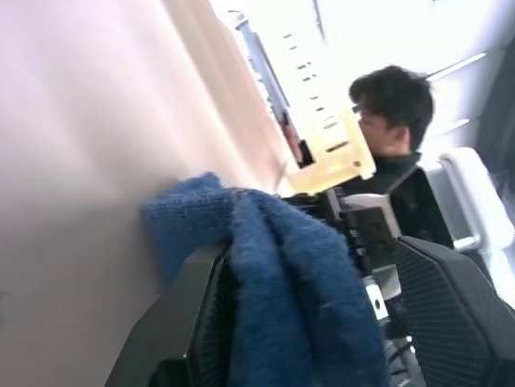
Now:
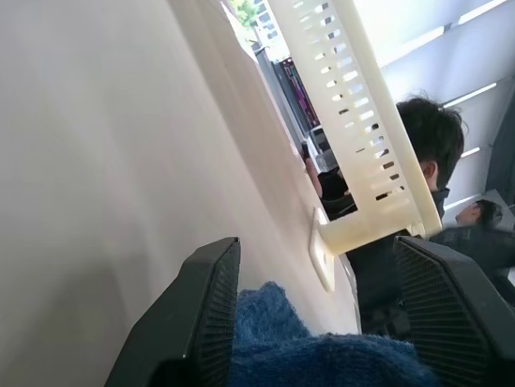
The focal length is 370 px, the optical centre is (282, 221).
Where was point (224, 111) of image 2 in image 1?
[200, 72]
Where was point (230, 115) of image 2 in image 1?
[205, 75]
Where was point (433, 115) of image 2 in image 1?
[406, 82]
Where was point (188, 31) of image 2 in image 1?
[169, 7]
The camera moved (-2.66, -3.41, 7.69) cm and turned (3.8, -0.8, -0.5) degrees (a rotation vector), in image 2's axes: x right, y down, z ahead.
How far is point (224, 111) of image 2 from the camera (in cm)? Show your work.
Match in image 1: (200, 72)
Lens distortion: small
Without the rotation = (200, 72) rotated by (-3.8, 0.8, 0.5) degrees = (208, 100)
Shift in x = 208 - 224 = -16 px
Pixels from centre = 208 - 282 = -74 px
Depth = (focal length · move right - pixels from centre · move ahead) / shift = (370 · (-2.66) - (-74) · 7.69) / (-16) = (-984.2 - (-569.06)) / (-16) = -415.14 / (-16) = 25.9 cm
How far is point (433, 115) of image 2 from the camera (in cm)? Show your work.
Match in image 1: (406, 82)
Lens distortion: small
Without the rotation = (406, 82) rotated by (-3.8, 0.8, 0.5) degrees = (410, 110)
Shift in x = 410 - 433 = -23 px
Pixels from centre = 410 - 282 = 128 px
Depth = (focal length · move right - pixels from centre · move ahead) / shift = (370 · (-2.66) - 128 · 7.69) / (-23) = (-984.2 - 984.32) / (-23) = -1968.52 / (-23) = 85.6 cm
